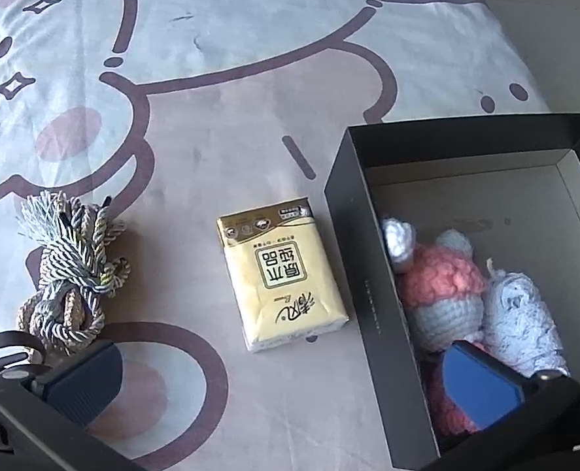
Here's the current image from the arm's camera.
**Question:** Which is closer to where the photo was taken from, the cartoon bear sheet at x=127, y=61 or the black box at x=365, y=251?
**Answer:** the black box

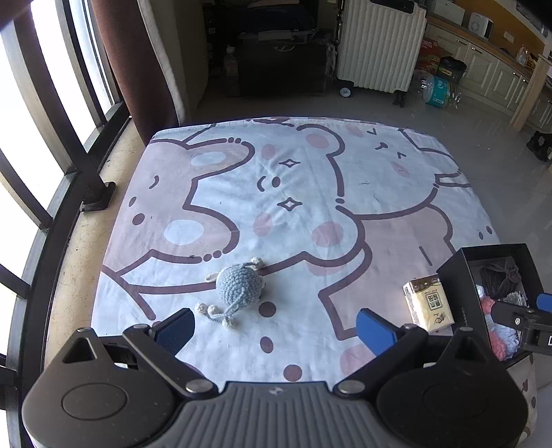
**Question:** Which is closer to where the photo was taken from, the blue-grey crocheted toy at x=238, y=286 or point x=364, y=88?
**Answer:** the blue-grey crocheted toy at x=238, y=286

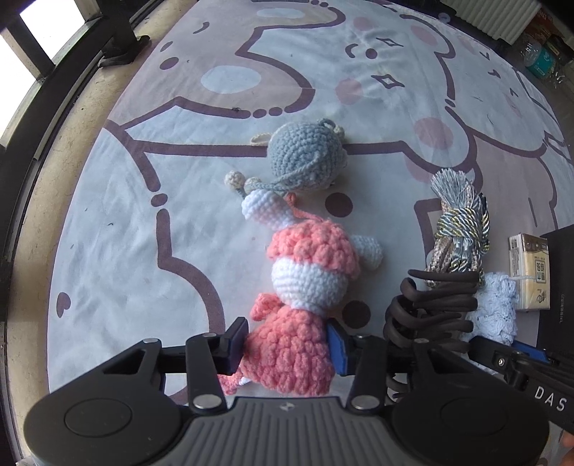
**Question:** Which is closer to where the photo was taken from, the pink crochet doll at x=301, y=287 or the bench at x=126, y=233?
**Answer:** the pink crochet doll

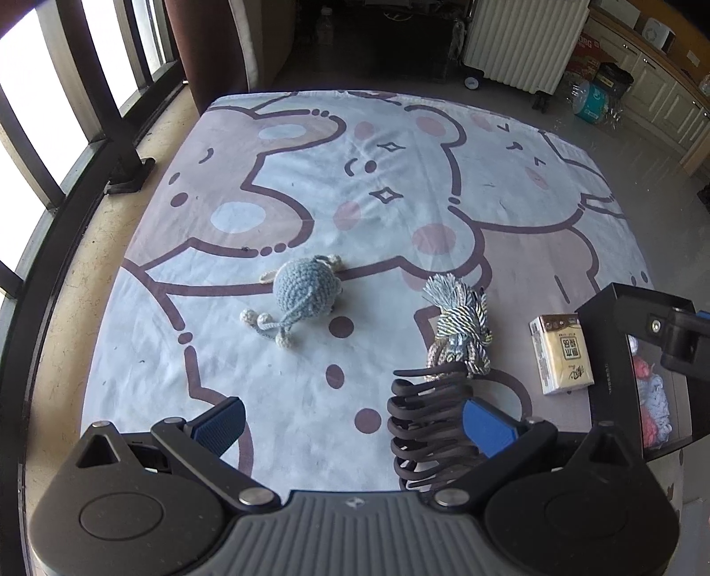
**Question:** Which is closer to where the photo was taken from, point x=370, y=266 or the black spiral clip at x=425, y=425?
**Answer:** the black spiral clip at x=425, y=425

